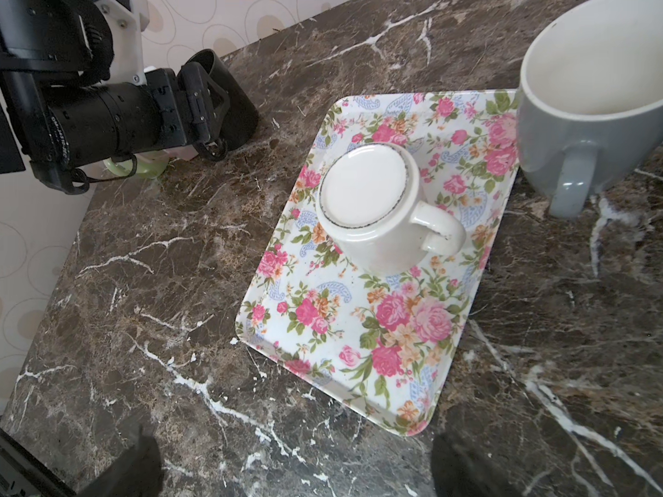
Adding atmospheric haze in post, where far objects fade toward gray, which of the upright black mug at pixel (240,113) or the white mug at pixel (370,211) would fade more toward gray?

The upright black mug

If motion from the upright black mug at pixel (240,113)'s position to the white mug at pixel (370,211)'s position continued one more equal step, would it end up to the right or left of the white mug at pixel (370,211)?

Right

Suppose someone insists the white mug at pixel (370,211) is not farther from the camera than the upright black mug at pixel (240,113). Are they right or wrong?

Right

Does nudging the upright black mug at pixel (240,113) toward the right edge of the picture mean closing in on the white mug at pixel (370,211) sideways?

Yes

